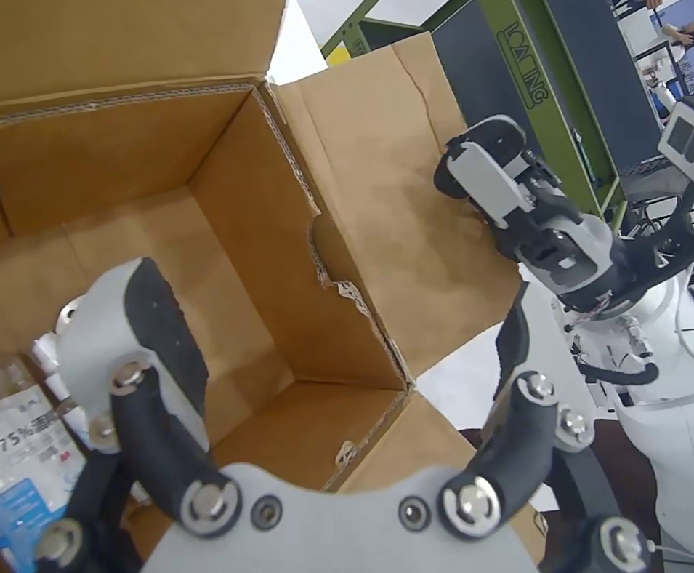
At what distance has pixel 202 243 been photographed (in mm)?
327

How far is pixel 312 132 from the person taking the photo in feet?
0.735

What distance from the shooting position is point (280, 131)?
0.223 meters

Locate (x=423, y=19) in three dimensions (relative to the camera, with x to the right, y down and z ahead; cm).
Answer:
(46.5, -162.2, 197.2)

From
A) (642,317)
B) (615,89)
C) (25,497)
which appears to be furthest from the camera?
(615,89)

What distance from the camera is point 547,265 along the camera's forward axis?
0.214 metres

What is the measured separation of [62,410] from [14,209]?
13.0 cm

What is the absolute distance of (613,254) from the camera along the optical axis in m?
0.221

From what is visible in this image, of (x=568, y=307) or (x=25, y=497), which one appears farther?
(x=568, y=307)

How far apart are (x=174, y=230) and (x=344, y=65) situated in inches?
8.03

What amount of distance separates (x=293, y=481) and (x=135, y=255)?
220mm

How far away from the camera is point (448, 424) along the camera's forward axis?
0.807 feet

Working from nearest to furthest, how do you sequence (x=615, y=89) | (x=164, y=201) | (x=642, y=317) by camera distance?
(x=642, y=317), (x=164, y=201), (x=615, y=89)

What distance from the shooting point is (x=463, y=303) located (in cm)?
26.8

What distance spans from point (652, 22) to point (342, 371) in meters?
5.104

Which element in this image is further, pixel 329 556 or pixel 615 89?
pixel 615 89

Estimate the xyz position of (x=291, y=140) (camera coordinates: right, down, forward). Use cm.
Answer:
(-3.7, -9.6, 22.3)

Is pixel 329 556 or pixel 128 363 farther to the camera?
pixel 128 363

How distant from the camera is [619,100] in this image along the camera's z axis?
0.949m

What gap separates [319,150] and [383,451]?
19.6cm

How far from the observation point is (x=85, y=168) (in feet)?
0.647

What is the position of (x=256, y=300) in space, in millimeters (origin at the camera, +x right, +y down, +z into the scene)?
(-88, 14, 342)

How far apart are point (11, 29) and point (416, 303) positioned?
0.819ft
